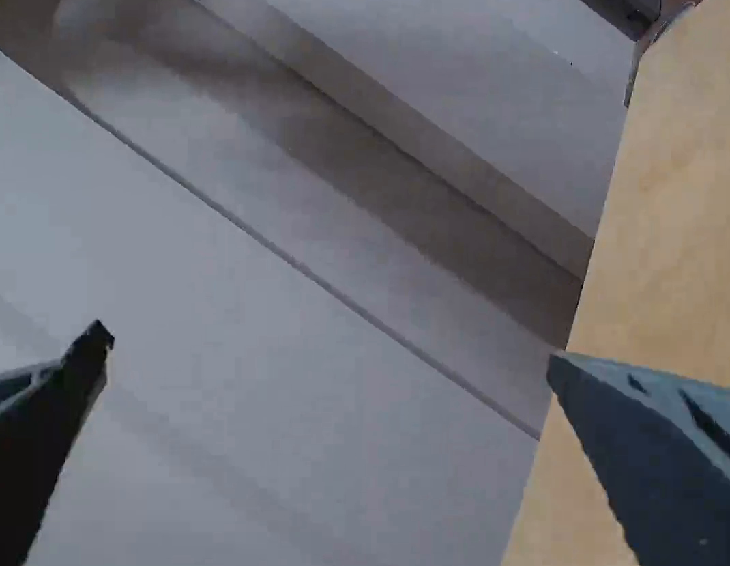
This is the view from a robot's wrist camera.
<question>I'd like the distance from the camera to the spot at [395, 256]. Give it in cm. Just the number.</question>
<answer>208.1</answer>
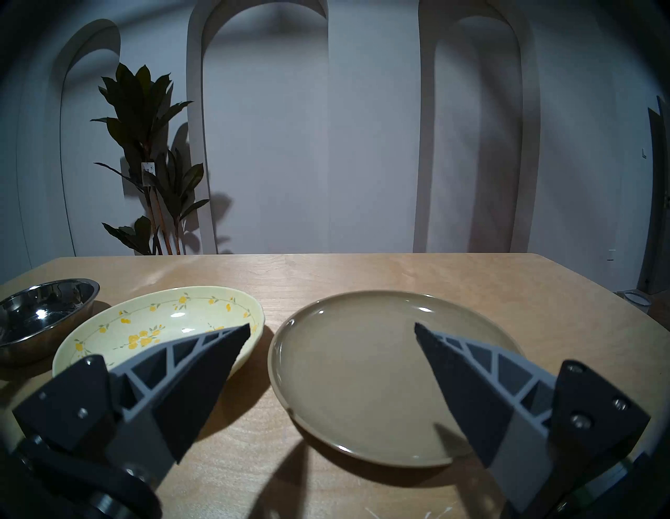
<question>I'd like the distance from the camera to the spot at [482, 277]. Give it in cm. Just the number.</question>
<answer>37.9</answer>
